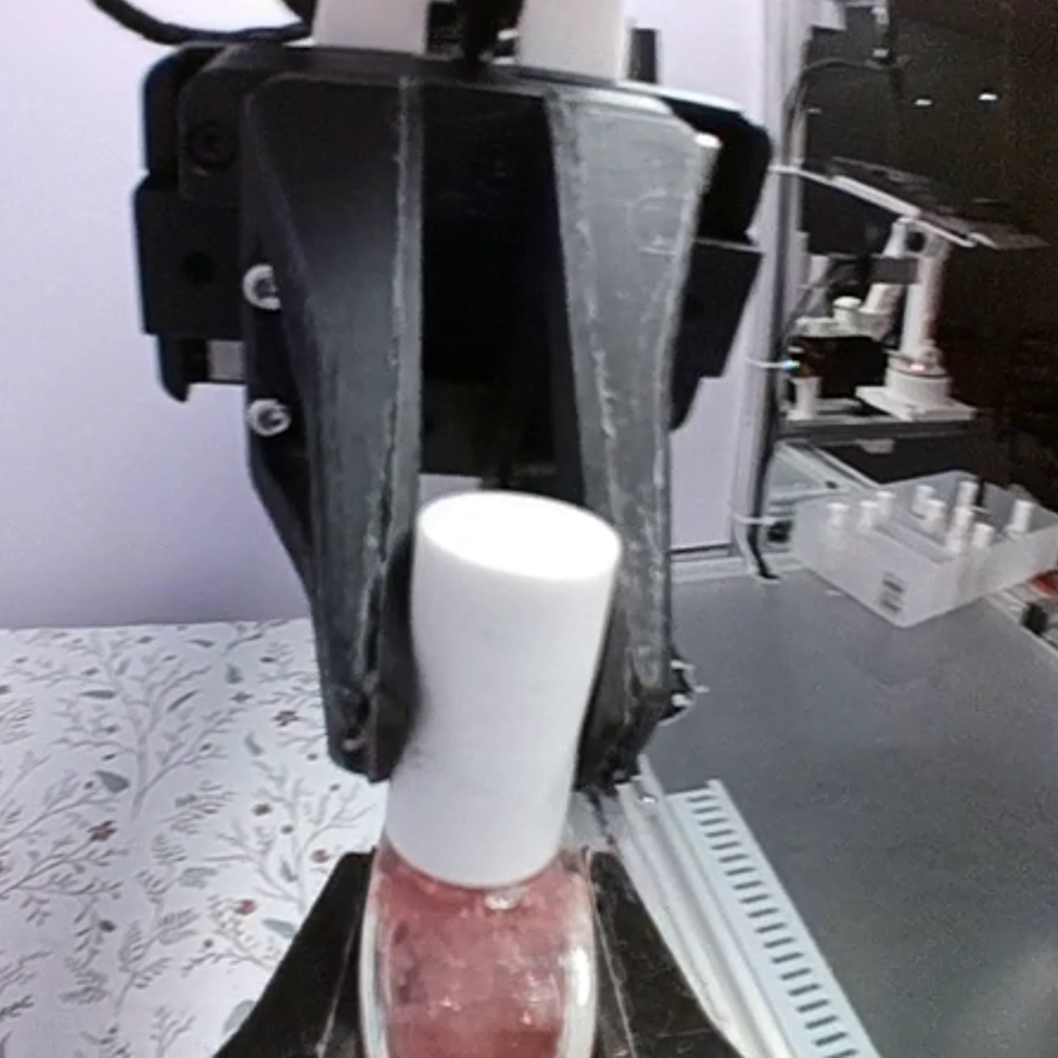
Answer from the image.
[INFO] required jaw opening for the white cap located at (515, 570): 0.014 meters
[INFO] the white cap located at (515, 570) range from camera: 0.058 meters
